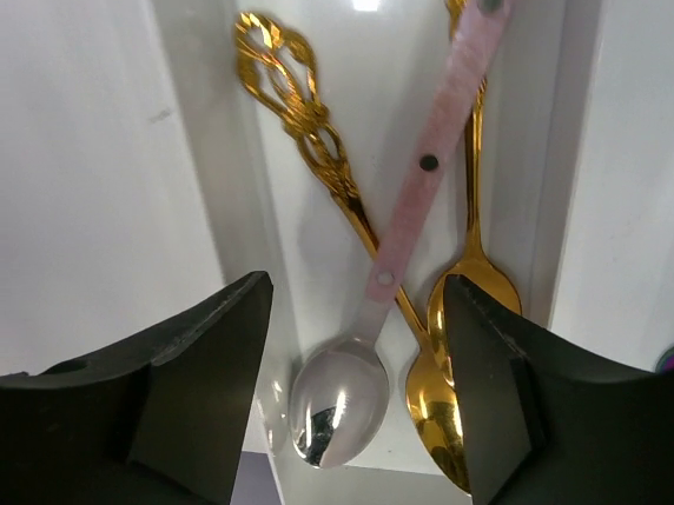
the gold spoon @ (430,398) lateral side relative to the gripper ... Right
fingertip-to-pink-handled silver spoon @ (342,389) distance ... 6.1 cm
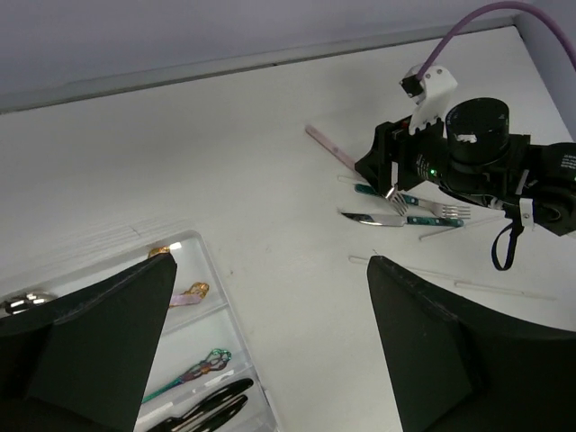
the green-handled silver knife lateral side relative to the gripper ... Right
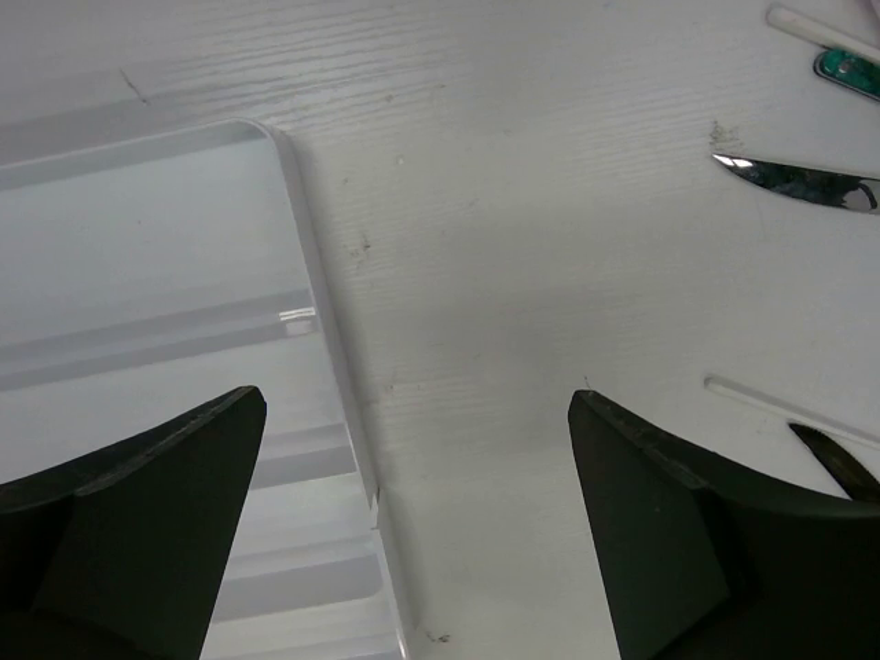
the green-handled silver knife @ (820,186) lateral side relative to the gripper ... Right
